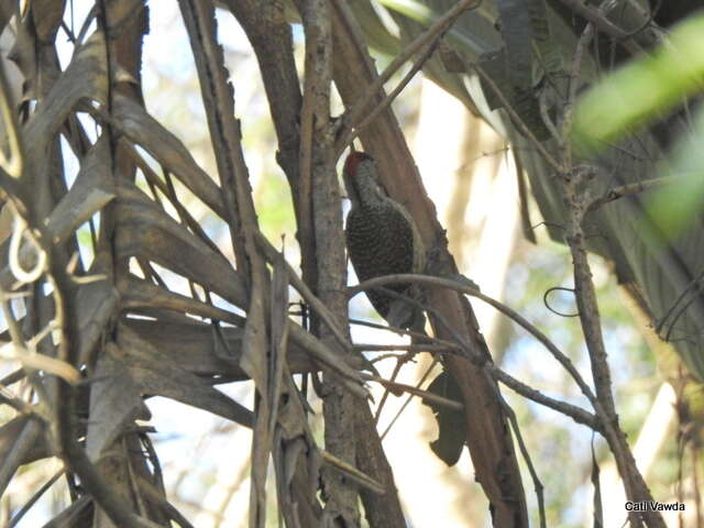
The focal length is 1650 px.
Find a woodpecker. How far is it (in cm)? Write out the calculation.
Location: (381, 240)
Opposite edges: (354, 152), (407, 328)
Apparent span = √((407 - 354)² + (328 - 152)²) = 184 px
Real span ≈ 19.1 cm
Depth = focal length × real span / apparent span = 1650 × 19.1 / 184 = 171.3 cm
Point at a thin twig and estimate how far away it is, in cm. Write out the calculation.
Location: (627, 191)
Opposite edges: (584, 209), (671, 177)
Apparent span = √((671 - 584)² + (209 - 177)²) = 93 px
Real span ≈ 7.5 cm
Depth = focal length × real span / apparent span = 1650 × 7.5 / 93 = 133.1 cm
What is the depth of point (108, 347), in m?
1.081
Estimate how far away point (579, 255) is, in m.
1.324
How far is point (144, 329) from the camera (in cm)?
112.8
